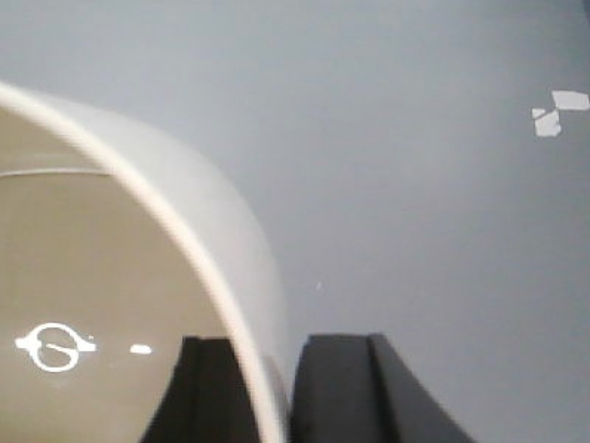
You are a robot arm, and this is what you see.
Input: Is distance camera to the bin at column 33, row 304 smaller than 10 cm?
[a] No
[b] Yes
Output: [a]
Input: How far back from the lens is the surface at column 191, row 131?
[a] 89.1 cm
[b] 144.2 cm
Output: [b]
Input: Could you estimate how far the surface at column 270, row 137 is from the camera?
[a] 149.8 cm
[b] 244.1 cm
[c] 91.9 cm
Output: [a]
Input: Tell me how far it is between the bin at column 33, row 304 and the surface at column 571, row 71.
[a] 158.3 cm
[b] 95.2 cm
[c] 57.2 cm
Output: [a]
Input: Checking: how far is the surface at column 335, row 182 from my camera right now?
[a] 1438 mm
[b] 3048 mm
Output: [a]
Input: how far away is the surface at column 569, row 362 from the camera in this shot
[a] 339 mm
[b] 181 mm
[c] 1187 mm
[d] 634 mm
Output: [c]
